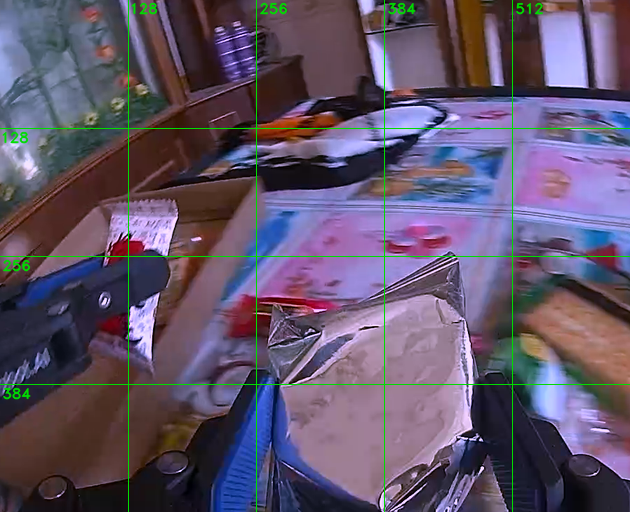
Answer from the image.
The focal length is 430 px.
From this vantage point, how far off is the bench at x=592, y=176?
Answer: 31.0 centimeters
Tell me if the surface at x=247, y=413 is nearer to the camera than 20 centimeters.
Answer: Yes
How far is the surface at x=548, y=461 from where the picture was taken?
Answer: 6.8 centimeters
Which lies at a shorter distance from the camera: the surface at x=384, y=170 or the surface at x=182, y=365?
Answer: The surface at x=182, y=365
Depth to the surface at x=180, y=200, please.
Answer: 40.5 centimeters
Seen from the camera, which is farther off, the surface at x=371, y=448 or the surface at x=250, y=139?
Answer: The surface at x=250, y=139
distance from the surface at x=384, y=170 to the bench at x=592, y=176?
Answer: 20.1 centimeters
